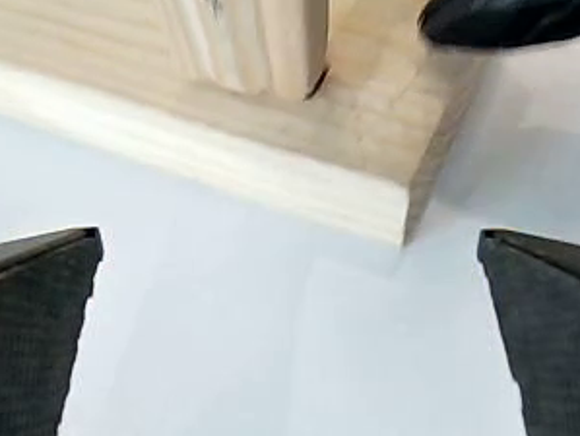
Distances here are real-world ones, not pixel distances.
Q: dist the point at (499, 24) to the point at (146, 188)?
A: Approximately 10.1 centimeters.
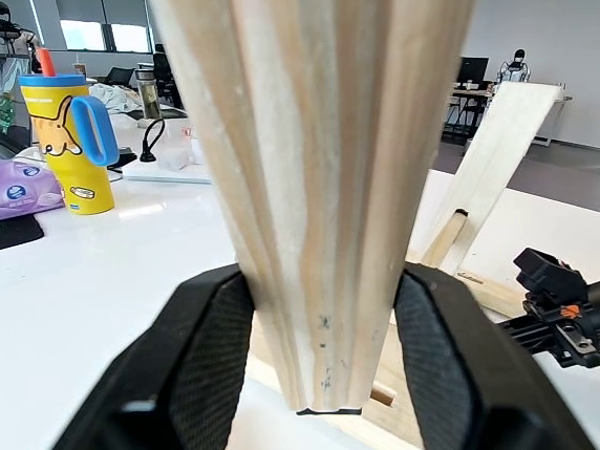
Q: dist the point at (26, 258) to the point at (41, 269)?
A: Approximately 4.2 centimeters.
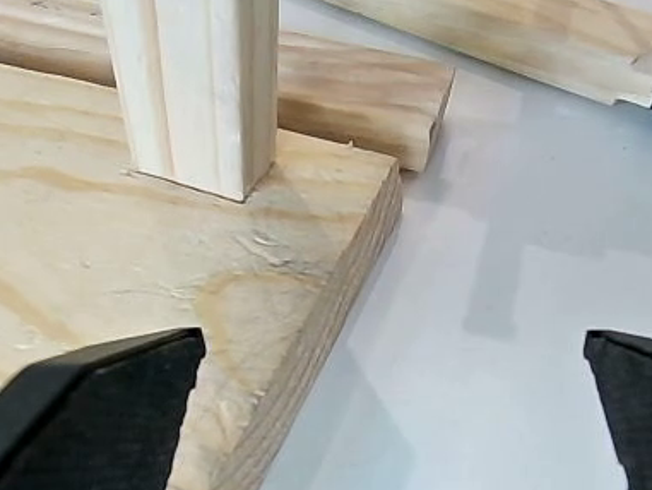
Q: dist the point at (199, 292) to the point at (84, 244)?
A: Approximately 3.6 centimeters.
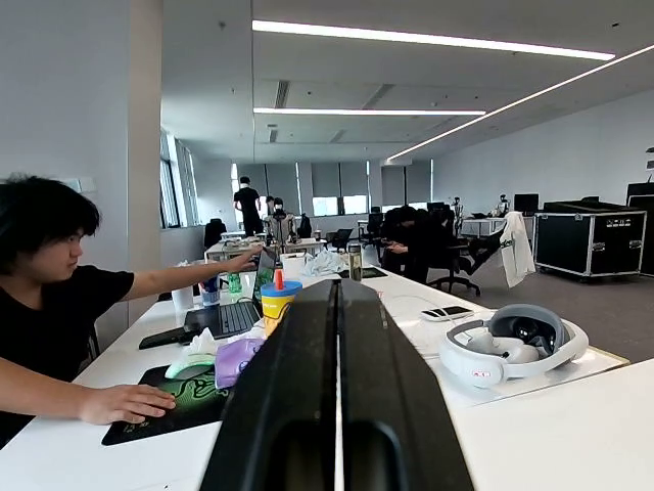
Q: dist the point at (148, 326) to the point at (196, 304)?
A: Approximately 22.6 centimeters.
